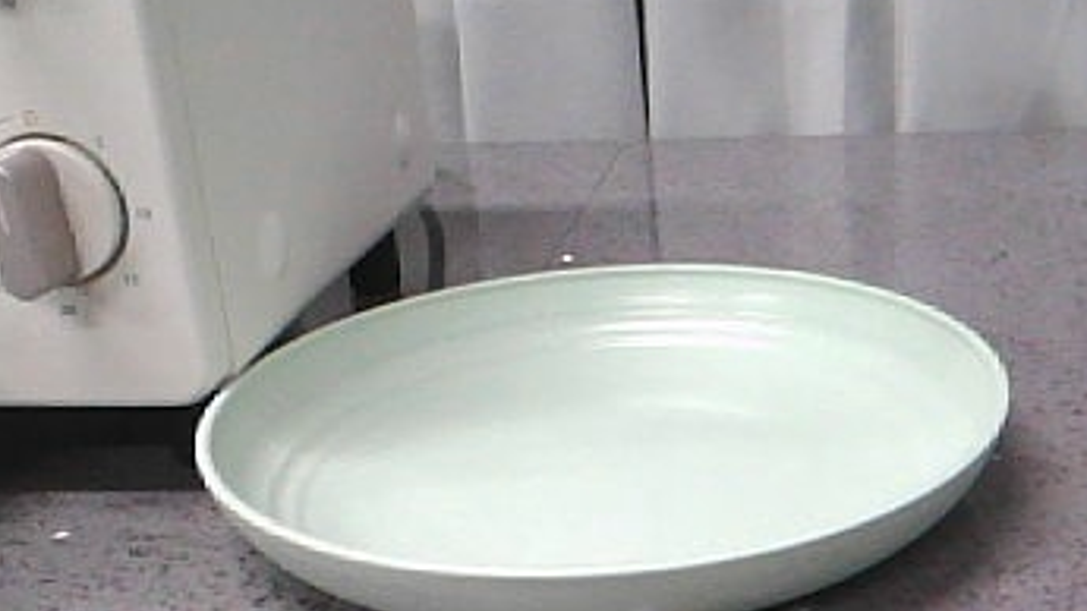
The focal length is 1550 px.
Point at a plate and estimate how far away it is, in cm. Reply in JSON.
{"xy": [606, 429], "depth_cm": 41.9}
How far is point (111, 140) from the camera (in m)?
0.361
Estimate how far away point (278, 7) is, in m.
0.425
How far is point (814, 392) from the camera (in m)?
0.430
